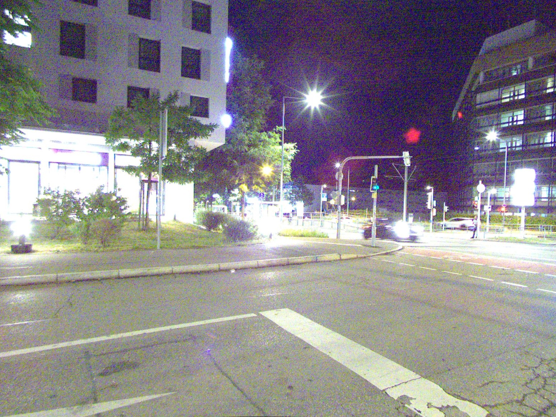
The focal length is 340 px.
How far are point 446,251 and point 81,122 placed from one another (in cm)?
1892

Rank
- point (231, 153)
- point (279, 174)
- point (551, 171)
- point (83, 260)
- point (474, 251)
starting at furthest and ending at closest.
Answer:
point (551, 171) → point (231, 153) → point (279, 174) → point (474, 251) → point (83, 260)

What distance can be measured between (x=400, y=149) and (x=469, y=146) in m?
44.8

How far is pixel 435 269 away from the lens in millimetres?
9010

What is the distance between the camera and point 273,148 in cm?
3289

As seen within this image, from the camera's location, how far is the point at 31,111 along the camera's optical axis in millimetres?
8270

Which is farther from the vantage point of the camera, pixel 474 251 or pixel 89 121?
pixel 89 121

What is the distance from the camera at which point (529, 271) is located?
913 centimetres

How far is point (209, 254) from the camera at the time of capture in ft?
28.8

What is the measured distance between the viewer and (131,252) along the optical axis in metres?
8.34

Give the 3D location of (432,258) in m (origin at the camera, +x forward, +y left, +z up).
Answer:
(11.21, -4.96, -1.53)

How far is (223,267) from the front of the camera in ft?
26.1

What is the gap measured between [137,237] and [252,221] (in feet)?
13.5

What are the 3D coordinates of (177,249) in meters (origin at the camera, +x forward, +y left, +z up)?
(9.24, 2.76, -1.07)

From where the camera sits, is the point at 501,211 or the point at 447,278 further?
the point at 501,211

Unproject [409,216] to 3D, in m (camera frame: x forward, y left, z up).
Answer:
(61.01, -23.01, -1.31)

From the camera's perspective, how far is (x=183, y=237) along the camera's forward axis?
1156 cm

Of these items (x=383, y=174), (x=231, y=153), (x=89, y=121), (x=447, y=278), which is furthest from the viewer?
(x=383, y=174)

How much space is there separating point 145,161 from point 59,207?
353cm

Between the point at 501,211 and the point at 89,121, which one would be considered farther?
the point at 501,211

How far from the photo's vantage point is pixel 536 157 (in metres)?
52.7

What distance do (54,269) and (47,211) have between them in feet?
15.0

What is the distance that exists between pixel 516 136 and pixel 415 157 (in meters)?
31.0
